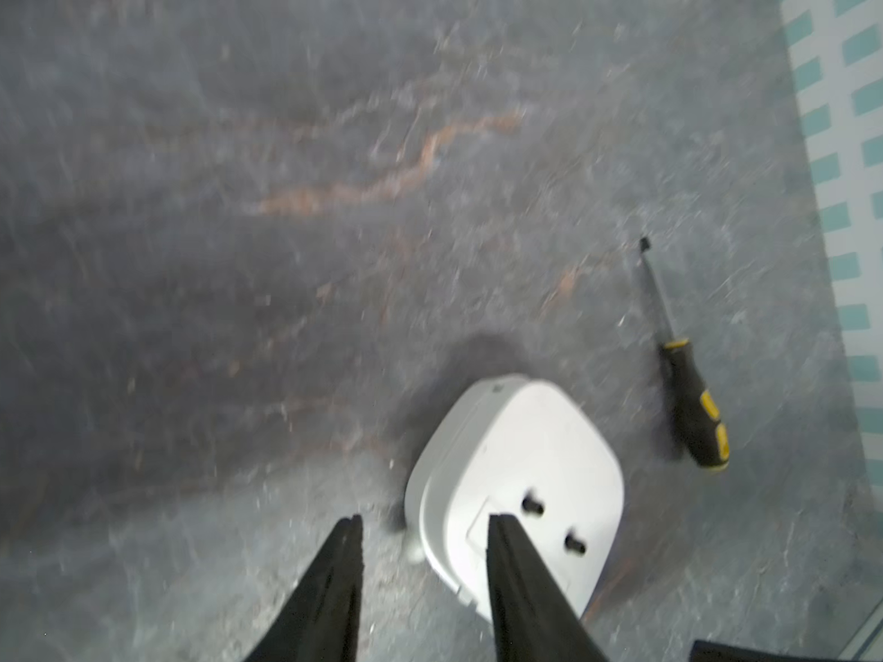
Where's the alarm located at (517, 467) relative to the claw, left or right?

Right.

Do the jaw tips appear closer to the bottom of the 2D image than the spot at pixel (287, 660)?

No.

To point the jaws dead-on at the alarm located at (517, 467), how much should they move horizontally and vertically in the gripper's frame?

0.042m to the right, then 0.034m down.

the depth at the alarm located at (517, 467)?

0.160m.

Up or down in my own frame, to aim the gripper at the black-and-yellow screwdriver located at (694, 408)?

Down.

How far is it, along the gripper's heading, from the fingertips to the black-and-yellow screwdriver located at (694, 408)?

0.142m.

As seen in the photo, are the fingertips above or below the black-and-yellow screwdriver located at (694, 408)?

Below.

